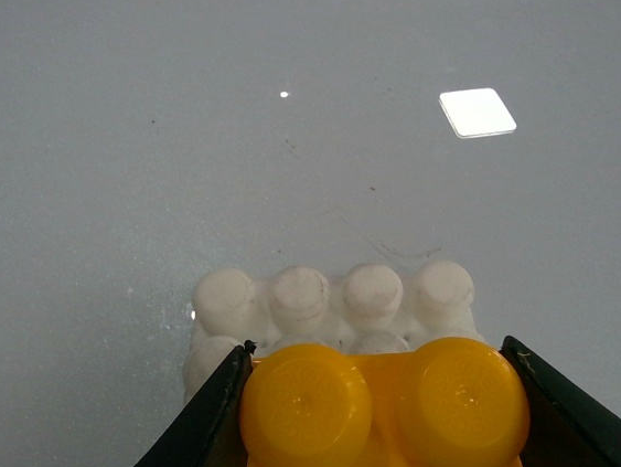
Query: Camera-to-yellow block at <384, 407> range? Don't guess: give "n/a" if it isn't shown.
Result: 8.9 centimeters
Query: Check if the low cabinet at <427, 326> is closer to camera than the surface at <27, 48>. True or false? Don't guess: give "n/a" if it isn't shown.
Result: n/a
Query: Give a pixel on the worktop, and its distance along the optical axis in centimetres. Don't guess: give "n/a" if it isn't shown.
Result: <301, 141>, 27.8 centimeters
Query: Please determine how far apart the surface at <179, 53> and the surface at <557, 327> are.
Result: 31.2 centimeters
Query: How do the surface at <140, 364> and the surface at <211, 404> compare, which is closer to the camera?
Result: the surface at <211, 404>
